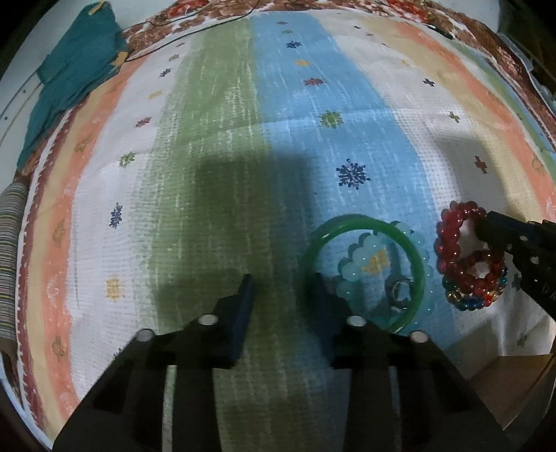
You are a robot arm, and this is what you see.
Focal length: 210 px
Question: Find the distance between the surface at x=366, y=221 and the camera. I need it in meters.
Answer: 0.123 meters.

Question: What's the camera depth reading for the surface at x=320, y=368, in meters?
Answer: 0.100 meters.

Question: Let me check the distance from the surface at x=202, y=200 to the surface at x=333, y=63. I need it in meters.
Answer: 0.209 meters.

